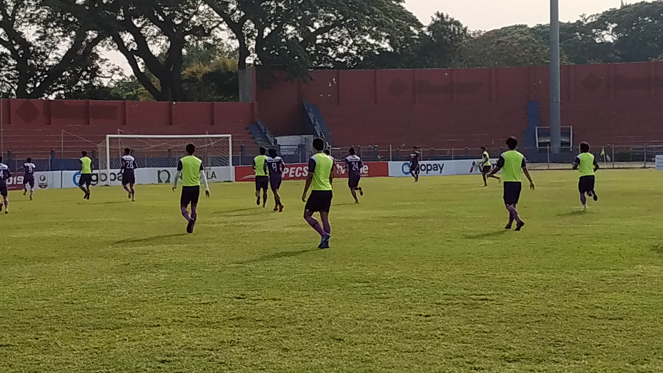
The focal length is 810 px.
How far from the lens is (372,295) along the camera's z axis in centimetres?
900

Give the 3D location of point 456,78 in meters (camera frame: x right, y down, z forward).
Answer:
(9.79, -8.53, 64.15)

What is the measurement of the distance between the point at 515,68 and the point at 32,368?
61.7m

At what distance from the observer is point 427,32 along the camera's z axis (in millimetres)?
72379

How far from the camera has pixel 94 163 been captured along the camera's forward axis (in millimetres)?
43856

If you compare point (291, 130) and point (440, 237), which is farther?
point (291, 130)

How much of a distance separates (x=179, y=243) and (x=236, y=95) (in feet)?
177

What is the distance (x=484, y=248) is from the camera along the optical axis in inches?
508

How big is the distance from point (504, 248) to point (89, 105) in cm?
4566

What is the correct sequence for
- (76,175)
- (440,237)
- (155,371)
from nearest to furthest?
1. (155,371)
2. (440,237)
3. (76,175)

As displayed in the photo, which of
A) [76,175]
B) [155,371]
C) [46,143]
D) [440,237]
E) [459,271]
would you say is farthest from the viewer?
[46,143]

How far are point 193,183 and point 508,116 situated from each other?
49.9 metres

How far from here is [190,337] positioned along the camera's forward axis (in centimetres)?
712

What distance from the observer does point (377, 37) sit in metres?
67.5

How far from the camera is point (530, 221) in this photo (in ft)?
57.7

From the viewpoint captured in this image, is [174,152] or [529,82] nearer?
[174,152]

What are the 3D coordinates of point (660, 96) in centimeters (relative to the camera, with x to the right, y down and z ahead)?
(2489, -679, 6228)

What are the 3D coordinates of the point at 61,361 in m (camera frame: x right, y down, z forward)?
(-2.13, 1.38, 6.36)

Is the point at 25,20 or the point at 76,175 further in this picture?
the point at 25,20

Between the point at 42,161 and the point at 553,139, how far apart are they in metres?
34.9

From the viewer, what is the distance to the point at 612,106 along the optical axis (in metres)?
62.3

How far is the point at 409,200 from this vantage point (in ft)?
84.8

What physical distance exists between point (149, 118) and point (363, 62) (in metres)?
20.8
